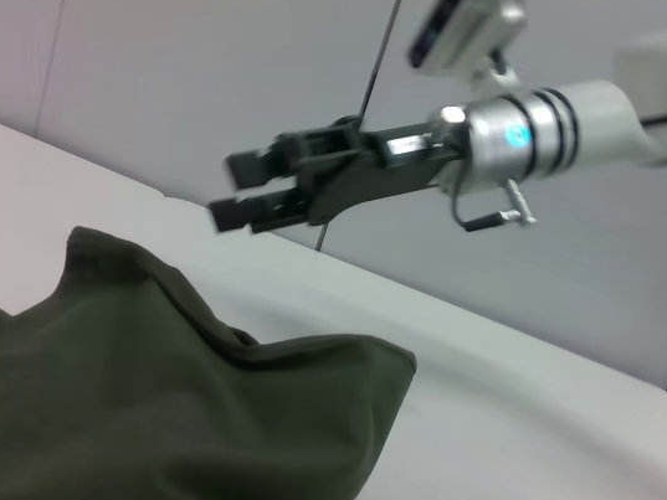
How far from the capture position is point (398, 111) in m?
0.805

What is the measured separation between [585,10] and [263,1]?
0.329 meters

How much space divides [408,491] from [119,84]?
63.7 centimetres

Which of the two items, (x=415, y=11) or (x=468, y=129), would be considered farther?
(x=415, y=11)

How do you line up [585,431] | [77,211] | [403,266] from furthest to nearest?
[403,266], [77,211], [585,431]

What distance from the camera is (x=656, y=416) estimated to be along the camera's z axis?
68.7cm

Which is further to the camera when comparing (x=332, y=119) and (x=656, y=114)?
(x=332, y=119)

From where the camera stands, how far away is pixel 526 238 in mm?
795

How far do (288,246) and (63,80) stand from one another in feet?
1.123

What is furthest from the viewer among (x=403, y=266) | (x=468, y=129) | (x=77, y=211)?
(x=403, y=266)

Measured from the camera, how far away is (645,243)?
0.767 meters

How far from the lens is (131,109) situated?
35.01 inches

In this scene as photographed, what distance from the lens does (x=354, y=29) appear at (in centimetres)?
80.2

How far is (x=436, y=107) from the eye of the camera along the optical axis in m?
0.794

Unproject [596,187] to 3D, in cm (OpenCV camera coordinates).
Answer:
(26.4, -6.2, 76.9)

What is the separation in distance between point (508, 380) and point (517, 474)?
0.170m

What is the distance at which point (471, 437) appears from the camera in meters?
0.521

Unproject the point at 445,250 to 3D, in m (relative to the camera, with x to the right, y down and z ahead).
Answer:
(0.121, 0.000, 0.818)

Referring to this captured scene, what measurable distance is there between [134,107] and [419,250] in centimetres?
37.1

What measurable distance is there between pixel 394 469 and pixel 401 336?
0.767 feet

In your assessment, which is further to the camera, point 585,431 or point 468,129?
point 585,431

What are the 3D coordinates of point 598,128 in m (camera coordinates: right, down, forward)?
(0.169, -0.078, 0.492)

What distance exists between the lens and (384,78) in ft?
2.635
